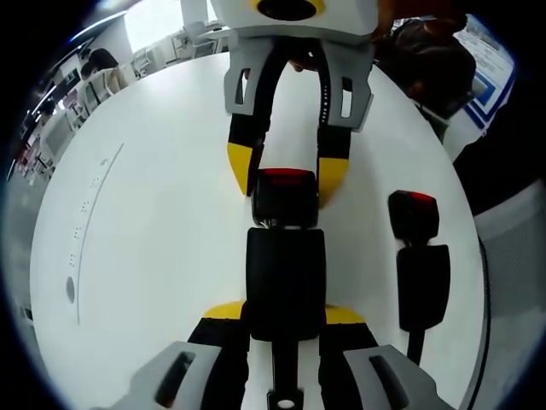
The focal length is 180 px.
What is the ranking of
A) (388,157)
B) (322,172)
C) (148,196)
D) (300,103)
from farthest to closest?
(300,103)
(388,157)
(148,196)
(322,172)

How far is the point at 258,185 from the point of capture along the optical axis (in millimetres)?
133

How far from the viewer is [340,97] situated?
0.09 metres

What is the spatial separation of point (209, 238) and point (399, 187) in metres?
0.20

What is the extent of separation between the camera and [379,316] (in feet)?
0.39

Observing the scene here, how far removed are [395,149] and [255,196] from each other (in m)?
0.20

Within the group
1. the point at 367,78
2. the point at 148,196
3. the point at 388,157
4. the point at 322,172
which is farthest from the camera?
the point at 388,157

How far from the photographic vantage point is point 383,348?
0.170 ft

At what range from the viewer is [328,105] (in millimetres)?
96

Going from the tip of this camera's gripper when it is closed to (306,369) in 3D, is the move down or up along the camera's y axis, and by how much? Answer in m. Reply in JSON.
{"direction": "down", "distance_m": 0.058}

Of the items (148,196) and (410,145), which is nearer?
(148,196)

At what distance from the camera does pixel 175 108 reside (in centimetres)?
22.4

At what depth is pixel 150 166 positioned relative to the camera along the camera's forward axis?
173 millimetres

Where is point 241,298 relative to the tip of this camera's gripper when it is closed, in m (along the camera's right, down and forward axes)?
(-0.033, 0.002, 0.009)

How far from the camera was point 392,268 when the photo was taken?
5.29 inches

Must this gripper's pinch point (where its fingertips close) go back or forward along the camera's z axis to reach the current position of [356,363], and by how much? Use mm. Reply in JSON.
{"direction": "back", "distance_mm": 68}

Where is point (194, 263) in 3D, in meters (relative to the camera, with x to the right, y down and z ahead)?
(-0.071, 0.037, 0.134)

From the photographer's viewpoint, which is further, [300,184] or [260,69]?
[300,184]

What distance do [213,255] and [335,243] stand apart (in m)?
0.10

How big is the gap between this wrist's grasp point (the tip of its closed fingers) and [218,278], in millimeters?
56

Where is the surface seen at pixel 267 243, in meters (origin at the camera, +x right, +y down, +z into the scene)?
(-0.008, 0.015, 0.104)

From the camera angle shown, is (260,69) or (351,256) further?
(351,256)

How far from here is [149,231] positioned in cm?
14.3

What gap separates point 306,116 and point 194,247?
199 mm

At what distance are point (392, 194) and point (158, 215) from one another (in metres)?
0.23

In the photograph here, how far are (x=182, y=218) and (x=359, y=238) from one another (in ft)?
0.52

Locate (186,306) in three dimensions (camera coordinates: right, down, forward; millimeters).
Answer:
(-77, 71, 120)
